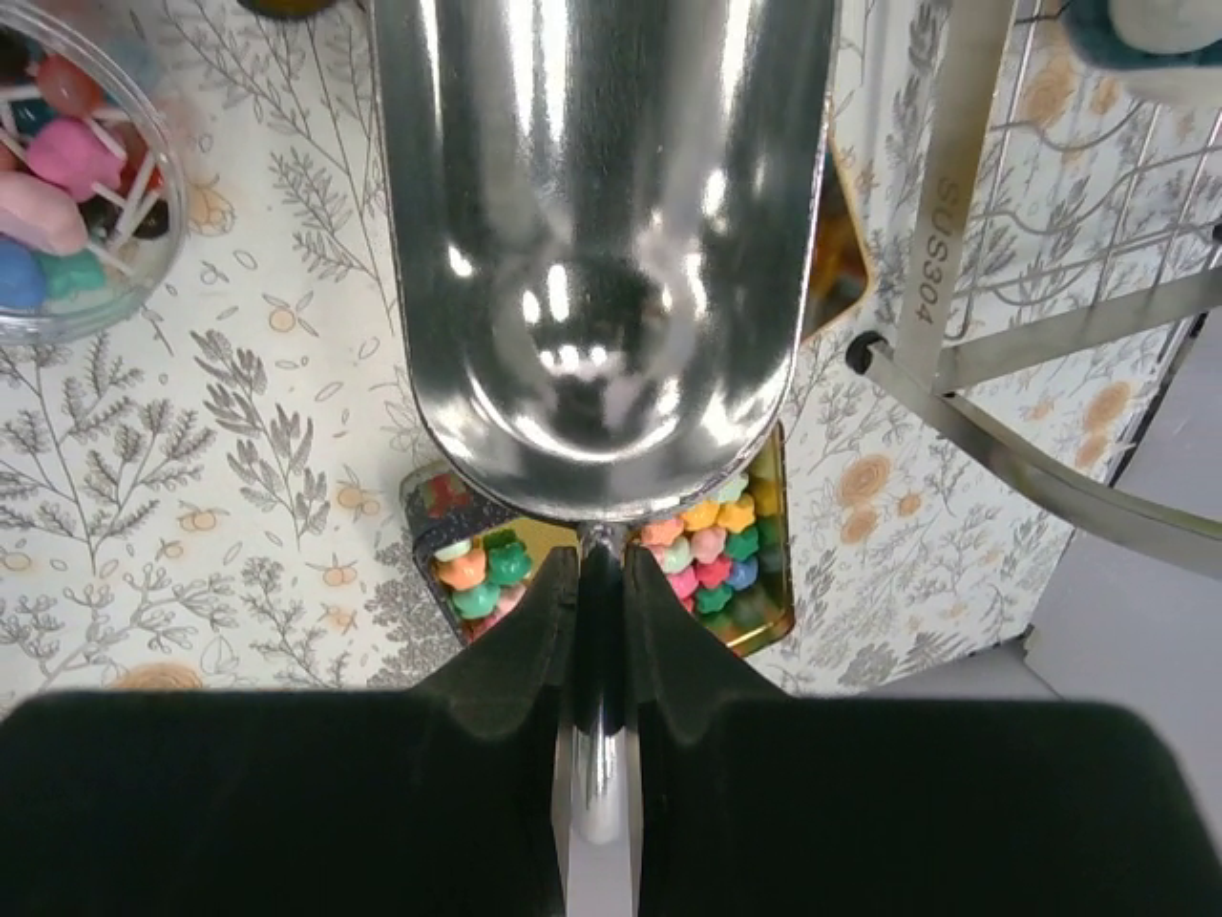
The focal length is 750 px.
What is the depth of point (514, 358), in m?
0.114
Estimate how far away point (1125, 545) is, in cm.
29.0
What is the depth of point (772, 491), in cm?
39.4
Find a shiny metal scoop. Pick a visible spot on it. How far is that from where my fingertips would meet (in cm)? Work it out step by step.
Where the fingertips would meet: pixel (604, 563), depth ≈ 14.9 cm
Shiny metal scoop: pixel (604, 172), depth ≈ 10.6 cm
Ahead = object depth - fingertip depth = 10.6 - 14.9 = -4.3 cm
Right of the fingertips ≈ 0.0 cm
Down from the fingertips ≈ -6.1 cm
Distance = √(ahead² + right² + down²) = √((-4.3)² + 0.0² + (-6.1)²) = 7.5 cm
